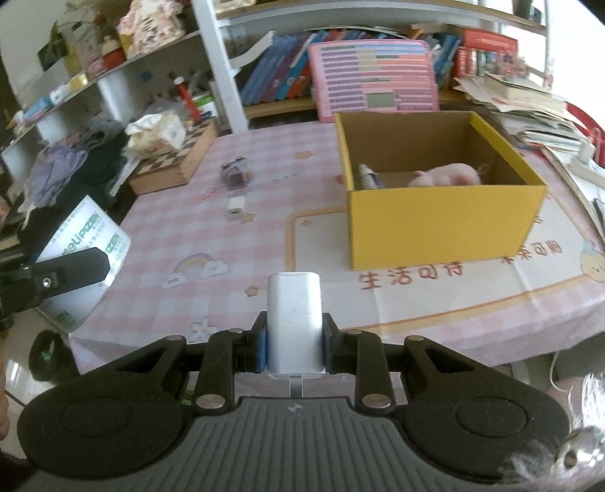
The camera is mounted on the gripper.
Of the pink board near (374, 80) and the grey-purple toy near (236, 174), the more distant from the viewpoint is the pink board.
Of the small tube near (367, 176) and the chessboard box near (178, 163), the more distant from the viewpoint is the chessboard box.
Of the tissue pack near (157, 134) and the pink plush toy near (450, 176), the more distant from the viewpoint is the tissue pack.
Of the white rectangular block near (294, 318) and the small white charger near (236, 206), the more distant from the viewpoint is the small white charger.
